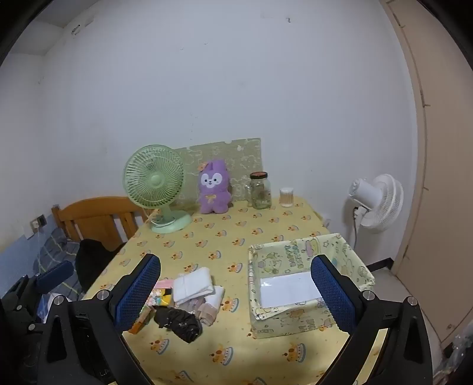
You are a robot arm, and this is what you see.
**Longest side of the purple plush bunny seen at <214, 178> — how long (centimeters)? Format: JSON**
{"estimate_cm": 22.5}

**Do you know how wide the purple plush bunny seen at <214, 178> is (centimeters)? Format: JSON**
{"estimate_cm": 12.1}

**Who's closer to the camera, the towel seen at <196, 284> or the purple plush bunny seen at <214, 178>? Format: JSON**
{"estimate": "towel"}

